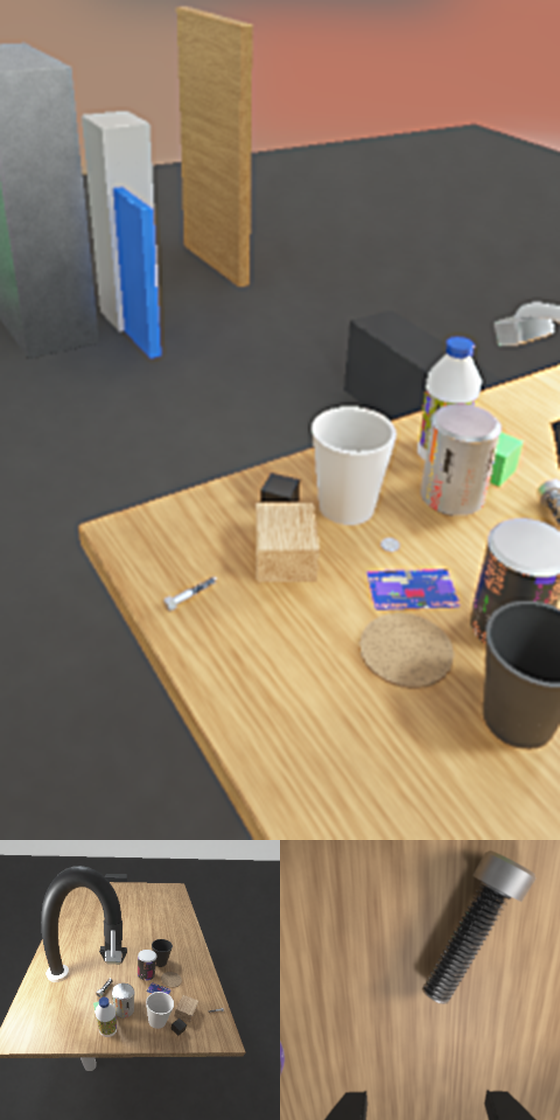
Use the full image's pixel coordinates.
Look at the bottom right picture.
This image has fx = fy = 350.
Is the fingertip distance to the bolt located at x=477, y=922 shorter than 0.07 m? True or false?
false

